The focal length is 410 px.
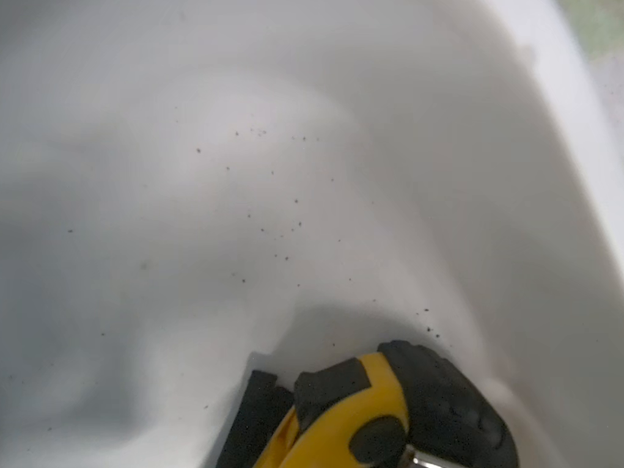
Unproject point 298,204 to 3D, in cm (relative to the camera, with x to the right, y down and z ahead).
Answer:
(-0.3, -0.6, 10.6)

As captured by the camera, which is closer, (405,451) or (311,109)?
(405,451)

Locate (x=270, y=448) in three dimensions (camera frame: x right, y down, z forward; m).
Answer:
(-0.010, 0.050, 0.096)

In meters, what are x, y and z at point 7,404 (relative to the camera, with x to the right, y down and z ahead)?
(-0.080, 0.042, 0.108)

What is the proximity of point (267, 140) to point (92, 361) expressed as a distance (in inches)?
2.76

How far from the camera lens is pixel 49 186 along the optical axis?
10.2 centimetres

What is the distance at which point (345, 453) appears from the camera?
0.082m

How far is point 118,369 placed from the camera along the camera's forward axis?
0.109m

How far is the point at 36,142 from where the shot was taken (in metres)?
0.101

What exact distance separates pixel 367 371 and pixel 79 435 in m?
0.081

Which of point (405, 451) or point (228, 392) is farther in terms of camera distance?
point (228, 392)

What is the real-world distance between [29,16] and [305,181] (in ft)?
0.213

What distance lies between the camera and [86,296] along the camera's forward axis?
106 millimetres

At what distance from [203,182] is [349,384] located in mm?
57

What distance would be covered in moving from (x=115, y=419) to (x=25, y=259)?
0.045m

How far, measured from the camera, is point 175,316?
0.355 ft

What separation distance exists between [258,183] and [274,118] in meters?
0.015

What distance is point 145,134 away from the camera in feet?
0.335

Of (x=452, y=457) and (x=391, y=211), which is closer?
(x=452, y=457)

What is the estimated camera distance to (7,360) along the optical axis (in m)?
0.107

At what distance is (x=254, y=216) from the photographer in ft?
0.348
